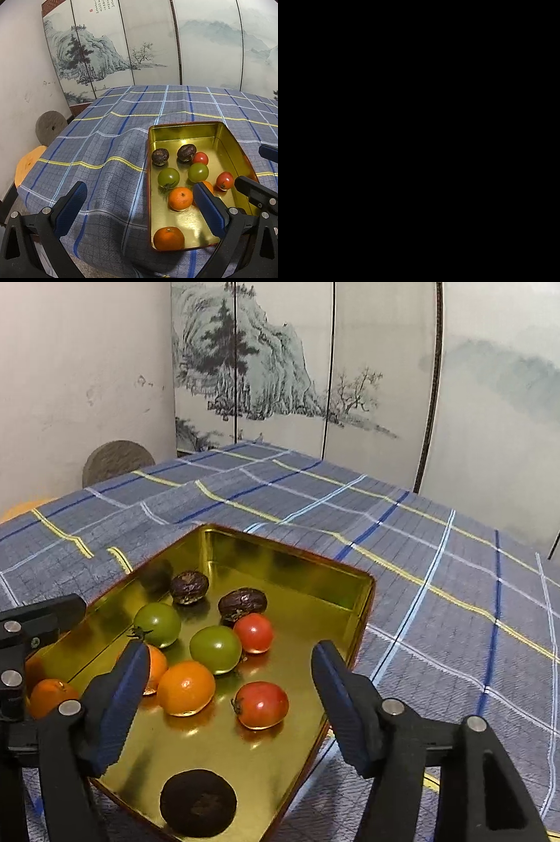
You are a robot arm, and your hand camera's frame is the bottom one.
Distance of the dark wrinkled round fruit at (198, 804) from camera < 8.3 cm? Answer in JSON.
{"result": false}
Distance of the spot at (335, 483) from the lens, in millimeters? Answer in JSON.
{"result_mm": 584}
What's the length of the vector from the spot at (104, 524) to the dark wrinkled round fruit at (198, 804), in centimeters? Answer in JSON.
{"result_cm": 34.8}
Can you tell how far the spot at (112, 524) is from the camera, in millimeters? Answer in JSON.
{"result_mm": 359}
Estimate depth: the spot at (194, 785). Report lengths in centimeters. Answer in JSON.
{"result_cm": 12.1}
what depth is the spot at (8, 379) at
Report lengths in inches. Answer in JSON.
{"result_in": 32.3}
